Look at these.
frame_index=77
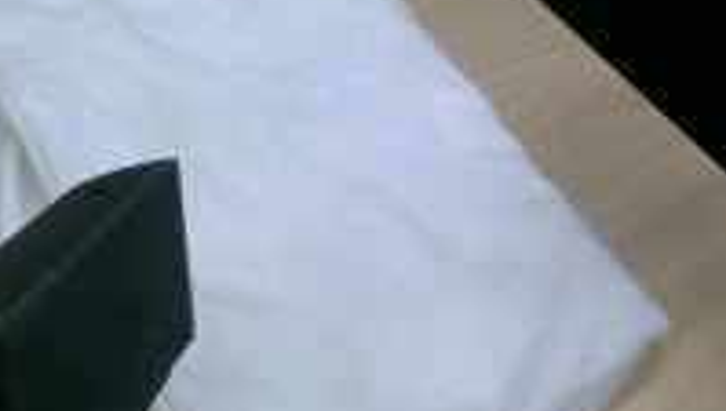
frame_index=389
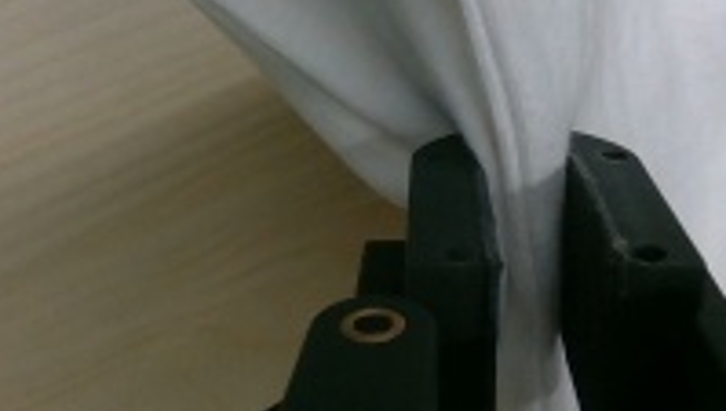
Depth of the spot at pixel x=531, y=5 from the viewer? 79 mm or so.
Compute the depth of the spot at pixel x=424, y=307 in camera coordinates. 73 mm.
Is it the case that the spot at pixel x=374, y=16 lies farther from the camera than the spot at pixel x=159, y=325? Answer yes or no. No
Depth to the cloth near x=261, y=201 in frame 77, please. That's 233 mm.
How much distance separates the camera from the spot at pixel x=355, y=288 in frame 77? Its depth is about 224 mm.
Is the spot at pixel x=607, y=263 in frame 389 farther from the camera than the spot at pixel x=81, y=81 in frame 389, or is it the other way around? The spot at pixel x=81, y=81 in frame 389 is further.
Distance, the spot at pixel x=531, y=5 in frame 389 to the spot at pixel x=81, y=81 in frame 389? The distance is about 164 mm.
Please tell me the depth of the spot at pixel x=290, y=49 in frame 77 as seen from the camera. I'd estimate 280 mm.
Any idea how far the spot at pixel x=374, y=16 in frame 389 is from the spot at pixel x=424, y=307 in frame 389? roughly 32 mm
